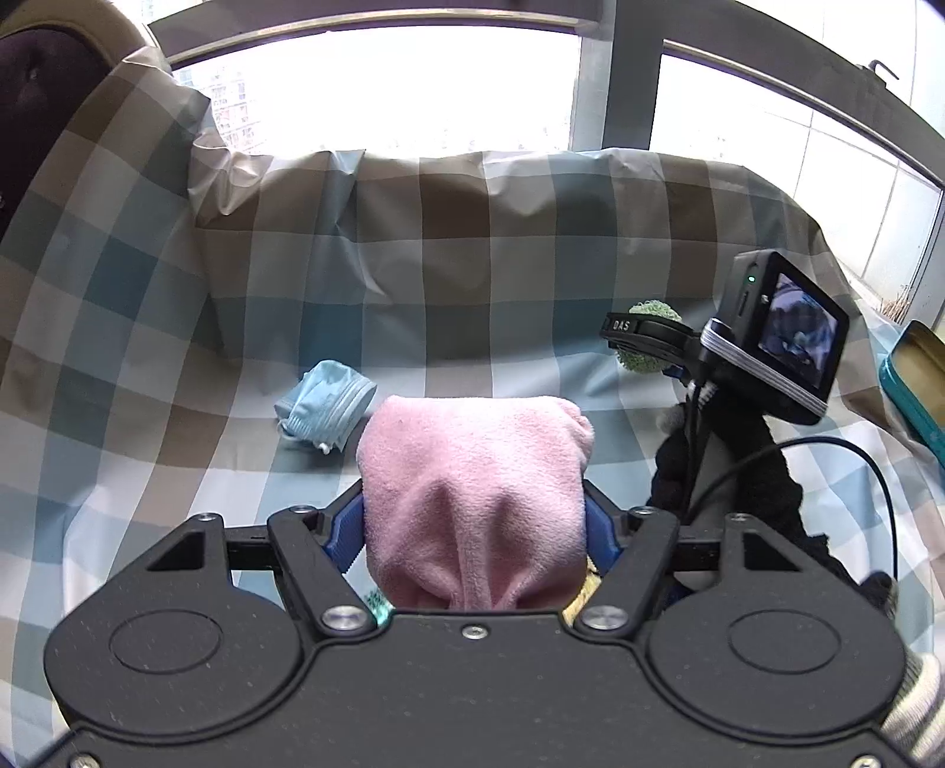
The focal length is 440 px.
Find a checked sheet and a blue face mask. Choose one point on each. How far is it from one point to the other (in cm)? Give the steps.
Checked sheet: pixel (178, 367), depth: about 36.3 cm
Blue face mask: pixel (325, 408), depth: about 33.3 cm
Offset across the image: about 18.0 cm
Depth offset = 36.3 - 33.3 = 3.0 cm
Total distance = sqrt(offset across the image^2 + depth offset^2) = sqrt(18.0^2 + 3.0^2) = 18.2 cm
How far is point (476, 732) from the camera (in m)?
0.04
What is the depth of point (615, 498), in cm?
32.4
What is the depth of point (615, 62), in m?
0.41
